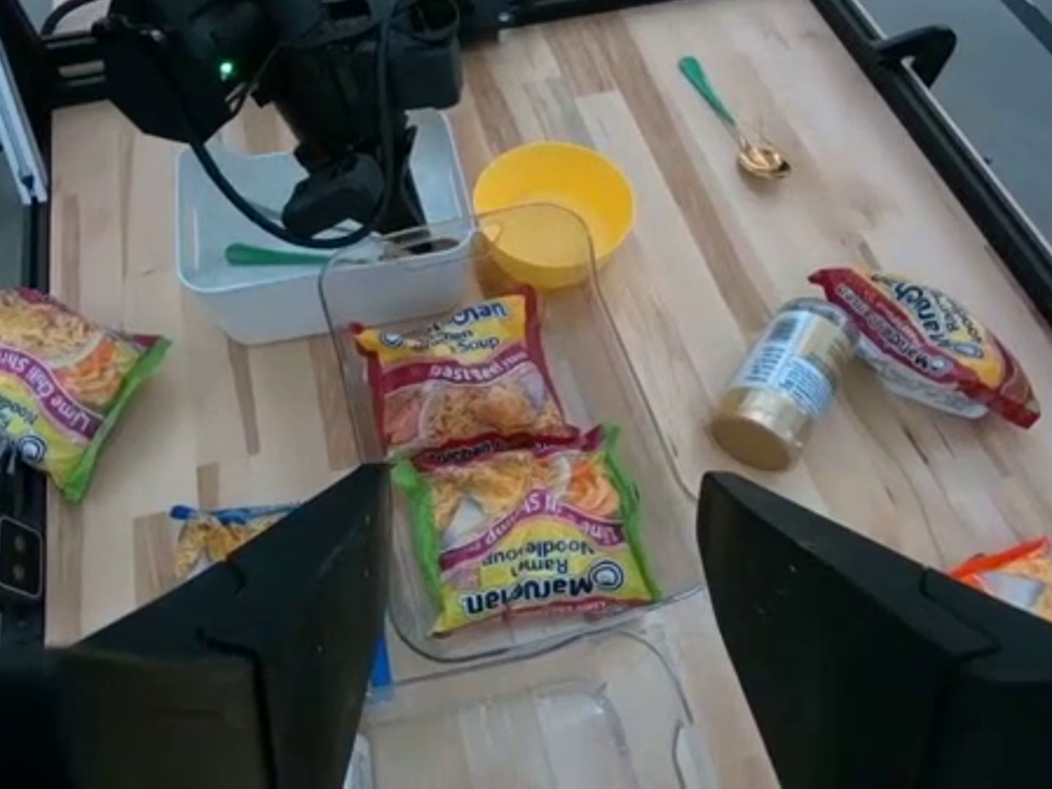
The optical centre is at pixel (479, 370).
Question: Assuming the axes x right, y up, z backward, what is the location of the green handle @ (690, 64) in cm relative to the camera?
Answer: (19.5, 28.2, -69.9)

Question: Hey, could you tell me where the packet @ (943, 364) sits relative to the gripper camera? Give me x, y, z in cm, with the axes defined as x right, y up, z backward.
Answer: (28.4, 0.4, -46.3)

